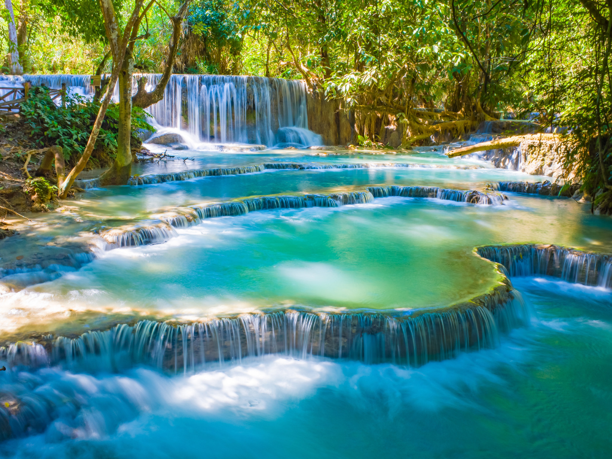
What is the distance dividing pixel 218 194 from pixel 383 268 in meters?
4.89

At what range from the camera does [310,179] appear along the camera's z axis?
462 inches

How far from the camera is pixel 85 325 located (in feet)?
13.2

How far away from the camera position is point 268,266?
5.86 meters

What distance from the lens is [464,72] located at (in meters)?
11.3

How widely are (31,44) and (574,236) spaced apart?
85.2 ft

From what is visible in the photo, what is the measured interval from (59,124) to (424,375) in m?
10.1

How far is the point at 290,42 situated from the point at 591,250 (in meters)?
18.0

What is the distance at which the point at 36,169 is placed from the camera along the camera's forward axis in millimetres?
8945

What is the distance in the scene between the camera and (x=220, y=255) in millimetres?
6242

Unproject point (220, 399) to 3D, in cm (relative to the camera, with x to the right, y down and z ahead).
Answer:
(-67, 133, 379)

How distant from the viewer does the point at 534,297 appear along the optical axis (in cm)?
573

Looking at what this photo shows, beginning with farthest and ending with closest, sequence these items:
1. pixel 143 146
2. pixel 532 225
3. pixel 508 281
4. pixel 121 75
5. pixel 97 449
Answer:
pixel 143 146 → pixel 121 75 → pixel 532 225 → pixel 508 281 → pixel 97 449

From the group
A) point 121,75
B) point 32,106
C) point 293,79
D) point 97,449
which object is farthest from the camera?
point 293,79

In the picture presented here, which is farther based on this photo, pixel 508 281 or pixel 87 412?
pixel 508 281

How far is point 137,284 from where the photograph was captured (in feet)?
17.0

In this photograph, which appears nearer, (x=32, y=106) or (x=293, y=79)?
(x=32, y=106)

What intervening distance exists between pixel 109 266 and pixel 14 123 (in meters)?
6.69

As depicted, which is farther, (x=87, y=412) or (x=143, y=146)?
(x=143, y=146)

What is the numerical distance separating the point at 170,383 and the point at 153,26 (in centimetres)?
2711

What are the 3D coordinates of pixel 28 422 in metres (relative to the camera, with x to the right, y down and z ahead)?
(-1.86, 1.30, 3.26)

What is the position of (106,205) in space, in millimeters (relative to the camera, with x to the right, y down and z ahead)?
(-3358, -398, 8164)

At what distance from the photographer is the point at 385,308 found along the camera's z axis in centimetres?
459
